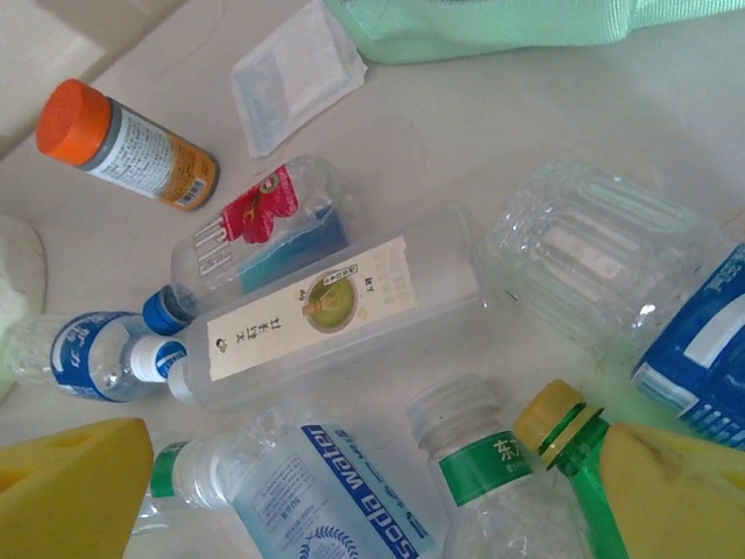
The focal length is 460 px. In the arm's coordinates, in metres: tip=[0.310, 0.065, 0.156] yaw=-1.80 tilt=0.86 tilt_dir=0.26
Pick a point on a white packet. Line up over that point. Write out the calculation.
White packet: at (306, 64)
Spot straight below the gripper: (507, 422)
Gap right in the image ≈ -0.129 m
Gap up in the image ≈ 0.244 m
Image right, in the arm's axes = (cos(yaw), sin(yaw)) = (cos(-1.80), sin(-1.80)) = (-0.227, -0.974)
Image up, in the arm's axes = (-sin(yaw), cos(yaw)) = (0.974, -0.227)
Move = gap right · image right + gap up · image up = -0.129 · (-0.227, -0.974) + 0.244 · (0.974, -0.227) = (0.267, 0.070) m
New position = tip + move = (0.310, 0.065) + (0.267, 0.070) = (0.577, 0.135) m
Distance to move = √(0.267² + 0.070²) = 0.276 m
Lined up before the move (within 0.02 m)? 0.276 ≥ 0.02, so no
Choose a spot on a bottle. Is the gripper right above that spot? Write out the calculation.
Bottle: at (86, 128)
Spot straight below the gripper: (507, 422)
Gap right in the image ≈ -0.221 m
Gap up in the image ≈ 0.168 m
Image right, in the arm's axes = (cos(yaw), sin(yaw)) = (cos(-1.80), sin(-1.80)) = (-0.227, -0.974)
Image up, in the arm's axes = (-sin(yaw), cos(yaw)) = (0.974, -0.227)
Move = gap right · image right + gap up · image up = -0.221 · (-0.227, -0.974) + 0.168 · (0.974, -0.227) = (0.214, 0.177) m
New position = tip + move = (0.310, 0.065) + (0.214, 0.177) = (0.524, 0.242) m
Distance to move = √(0.214² + 0.177²) = 0.278 m
Lined up (within 0.02 m)? 0.278 ≥ 0.02, so no
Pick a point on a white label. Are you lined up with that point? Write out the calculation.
White label: at (366, 290)
Spot straight below the gripper: (507, 422)
Gap right in the image ≈ -0.050 m
Gap up in the image ≈ 0.057 m
Image right, in the arm's axes = (cos(yaw), sin(yaw)) = (cos(-1.80), sin(-1.80)) = (-0.227, -0.974)
Image up, in the arm's axes = (-sin(yaw), cos(yaw)) = (0.974, -0.227)
Move = gap right · image right + gap up · image up = -0.050 · (-0.227, -0.974) + 0.057 · (0.974, -0.227) = (0.067, 0.036) m
New position = tip + move = (0.310, 0.065) + (0.067, 0.036) = (0.377, 0.101) m
Distance to move = √(0.067² + 0.036²) = 0.076 m
Lined up (within 0.02 m)? 0.076 ≥ 0.02, so no
